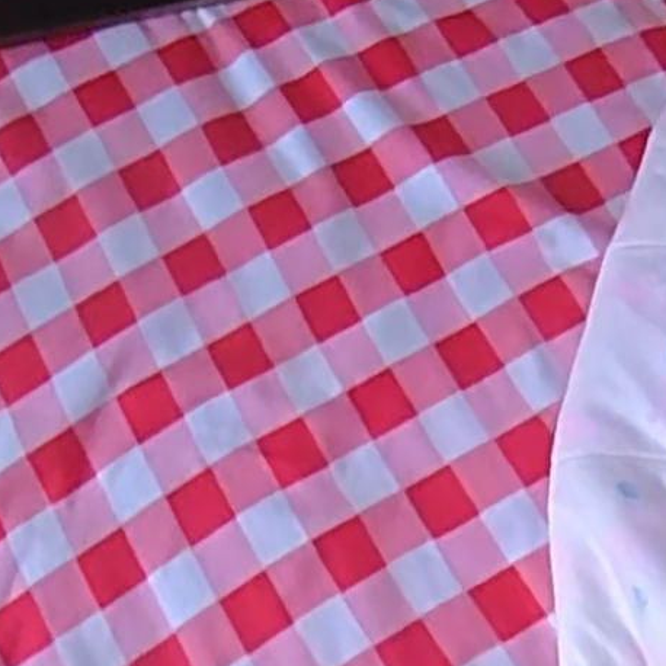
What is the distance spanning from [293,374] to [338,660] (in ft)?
0.420

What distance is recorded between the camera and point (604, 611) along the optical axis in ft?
1.622

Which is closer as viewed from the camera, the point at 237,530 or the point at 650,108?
the point at 237,530

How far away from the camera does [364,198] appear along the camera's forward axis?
556mm

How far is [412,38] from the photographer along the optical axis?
0.577 metres

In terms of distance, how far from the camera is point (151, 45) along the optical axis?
0.572 m

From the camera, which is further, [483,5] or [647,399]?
[483,5]

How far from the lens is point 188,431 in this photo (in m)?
0.522

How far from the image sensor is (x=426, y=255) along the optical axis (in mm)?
548

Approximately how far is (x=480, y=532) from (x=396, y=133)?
0.200 meters

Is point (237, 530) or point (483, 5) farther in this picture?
point (483, 5)

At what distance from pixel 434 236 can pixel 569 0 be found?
163 millimetres

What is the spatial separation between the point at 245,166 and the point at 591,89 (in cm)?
18.9

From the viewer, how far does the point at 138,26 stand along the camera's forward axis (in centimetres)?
57.3

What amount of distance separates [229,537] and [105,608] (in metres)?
0.064

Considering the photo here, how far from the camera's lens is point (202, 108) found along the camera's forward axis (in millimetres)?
559

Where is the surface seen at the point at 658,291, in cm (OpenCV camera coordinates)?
(14.8, -2.0, 51.1)

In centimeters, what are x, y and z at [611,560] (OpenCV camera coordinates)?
(11.7, 9.5, 48.5)

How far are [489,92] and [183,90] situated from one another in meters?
0.161

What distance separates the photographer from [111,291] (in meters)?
0.534

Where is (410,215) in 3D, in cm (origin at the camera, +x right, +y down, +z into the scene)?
(3.9, -5.9, 55.1)
